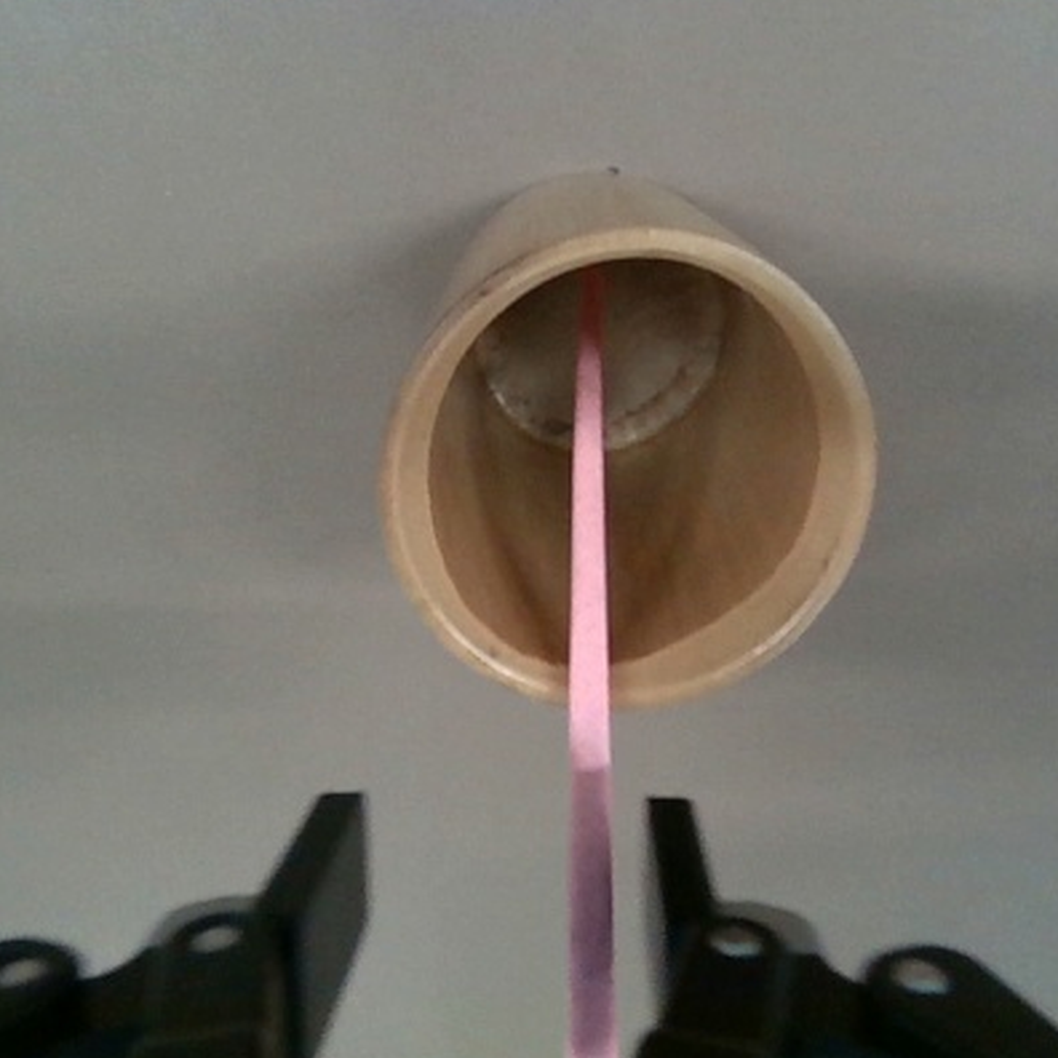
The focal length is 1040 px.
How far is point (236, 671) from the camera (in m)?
0.319
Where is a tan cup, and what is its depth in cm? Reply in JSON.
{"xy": [693, 586], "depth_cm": 20.0}
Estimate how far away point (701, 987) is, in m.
0.108
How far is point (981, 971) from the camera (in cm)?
10.9
